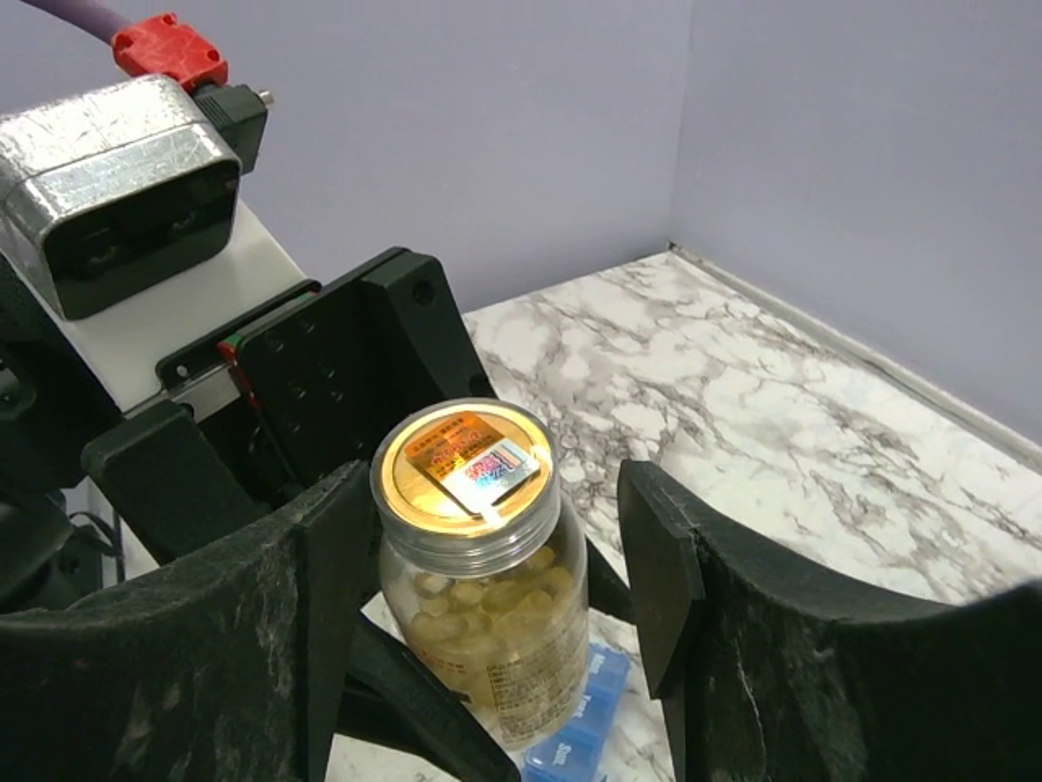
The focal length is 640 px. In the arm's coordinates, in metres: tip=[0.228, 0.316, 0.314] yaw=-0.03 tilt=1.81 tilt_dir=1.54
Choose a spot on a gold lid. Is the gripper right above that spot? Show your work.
Gold lid: at (417, 497)
Spot straight below the gripper: (494, 472)
Error right in the image ≈ -0.014 m
Error up in the image ≈ -0.018 m
Image right, in the arm's axes = (cos(yaw), sin(yaw)) = (cos(-0.03), sin(-0.03)) = (1.000, -0.030)
Image up, in the arm's axes = (-sin(yaw), cos(yaw)) = (0.030, 1.000)
Move = error right · image right + error up · image up = -0.014 · (1.000, -0.030) + (-0.018) · (0.030, 1.000) = (-0.015, -0.018) m
Target = tip + move = (0.228, 0.316) + (-0.015, -0.018) = (0.213, 0.298) m
Distance to move = √((-0.015)² + (-0.018)²) = 0.023 m
Lined up (within 0.02 m)? 0.023 ≥ 0.02, so no
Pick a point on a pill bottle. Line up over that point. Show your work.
Pill bottle: at (482, 554)
Spot straight below the gripper: (494, 472)
Error right in the image ≈ -0.001 m
Error up in the image ≈ -0.028 m
Image right, in the arm's axes = (cos(yaw), sin(yaw)) = (cos(-0.03), sin(-0.03)) = (1.000, -0.030)
Image up, in the arm's axes = (-sin(yaw), cos(yaw)) = (0.030, 1.000)
Move = error right · image right + error up · image up = -0.001 · (1.000, -0.030) + (-0.028) · (0.030, 1.000) = (-0.002, -0.028) m
Target = tip + move = (0.228, 0.316) + (-0.002, -0.028) = (0.226, 0.288) m
Distance to move = √((-0.002)² + (-0.028)²) = 0.028 m
Lined up before the move (within 0.02 m)? 0.028 ≥ 0.02, so no
